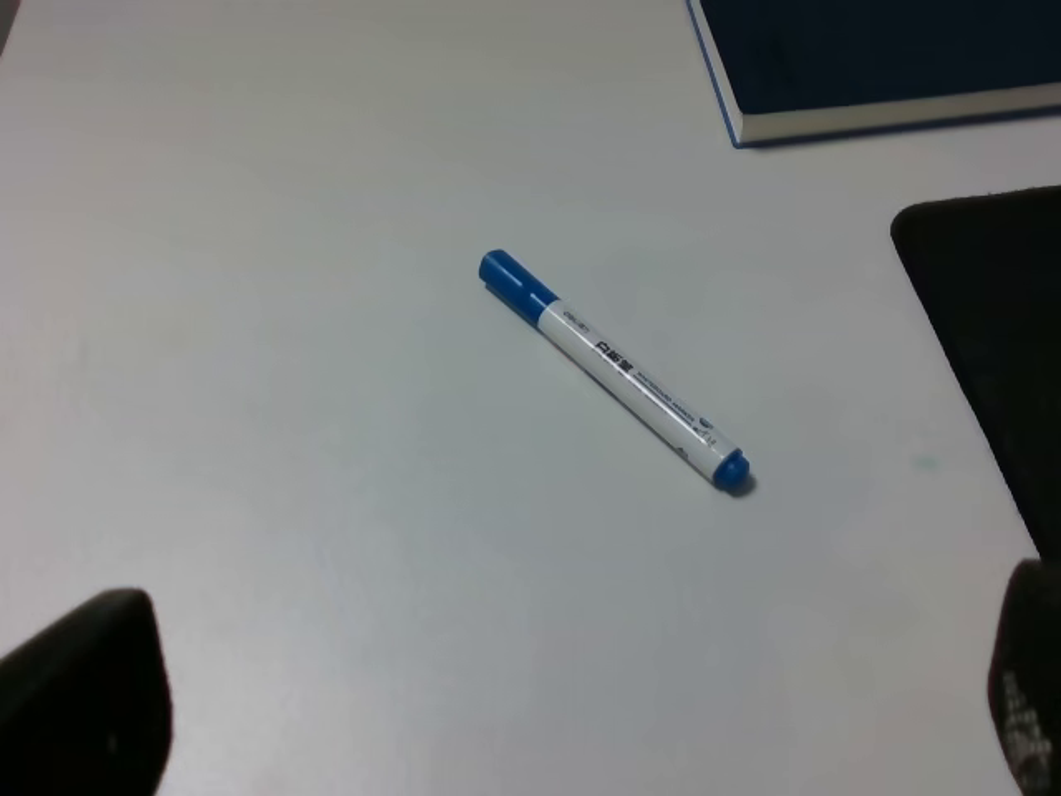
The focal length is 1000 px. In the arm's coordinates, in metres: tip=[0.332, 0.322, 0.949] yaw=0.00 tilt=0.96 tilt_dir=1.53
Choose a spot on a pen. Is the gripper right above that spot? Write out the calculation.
Pen: pixel (614, 370)
Spot straight below the gripper: below the image
Error right in the image ≈ 0.038 m
Error up in the image ≈ 0.172 m
Image right, in the arm's axes = (cos(yaw), sin(yaw)) = (cos(0.00), sin(0.00)) = (1.000, 0.000)
Image up, in the arm's axes = (-sin(yaw), cos(yaw)) = (0.000, 1.000)
Move = error right · image right + error up · image up = 0.038 · (1.000, 0.000) + 0.172 · (0.000, 1.000) = (0.038, 0.172) m
Goal = tip + move = (0.332, 0.322) + (0.038, 0.172) = (0.370, 0.494) m
Distance to move = √(0.038² + 0.172²) = 0.176 m
Lined up (within 0.02 m)? 0.176 ≥ 0.02, so no
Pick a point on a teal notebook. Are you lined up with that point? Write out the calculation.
Teal notebook: pixel (879, 57)
Spot straight below the gripper: below the image
Error right in the image ≈ 0.174 m
Error up in the image ≈ 0.351 m
Image right, in the arm's axes = (cos(yaw), sin(yaw)) = (cos(0.00), sin(0.00)) = (1.000, 0.000)
Image up, in the arm's axes = (-sin(yaw), cos(yaw)) = (0.000, 1.000)
Move = error right · image right + error up · image up = 0.174 · (1.000, 0.000) + 0.351 · (0.000, 1.000) = (0.174, 0.351) m
Goal = tip + move = (0.332, 0.322) + (0.174, 0.351) = (0.506, 0.673) m
Distance to move = √(0.174² + 0.351²) = 0.392 m
Lined up (within 0.02 m)? 0.392 ≥ 0.02, so no
